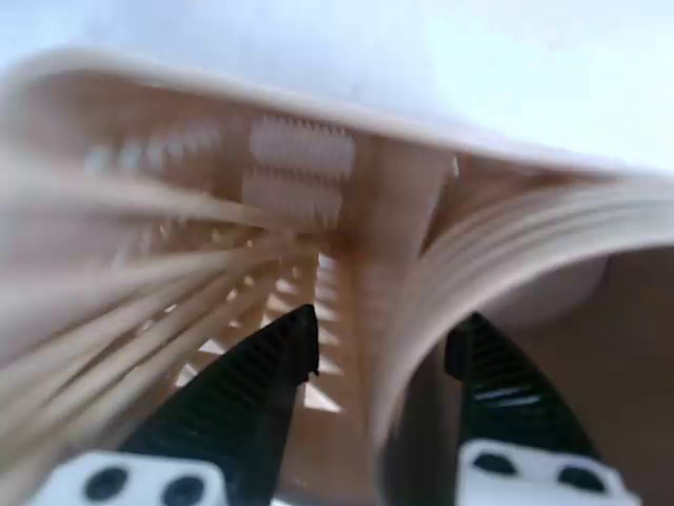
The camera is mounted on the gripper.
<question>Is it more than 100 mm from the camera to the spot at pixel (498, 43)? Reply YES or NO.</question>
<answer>YES</answer>
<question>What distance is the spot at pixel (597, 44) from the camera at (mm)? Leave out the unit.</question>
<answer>217</answer>
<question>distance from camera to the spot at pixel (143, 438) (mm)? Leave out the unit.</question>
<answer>86</answer>
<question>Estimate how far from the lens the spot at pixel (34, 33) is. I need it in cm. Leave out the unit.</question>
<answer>20.4</answer>
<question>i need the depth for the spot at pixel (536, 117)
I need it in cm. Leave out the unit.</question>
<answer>21.4</answer>
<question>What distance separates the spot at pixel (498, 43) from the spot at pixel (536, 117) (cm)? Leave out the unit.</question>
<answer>3.7</answer>
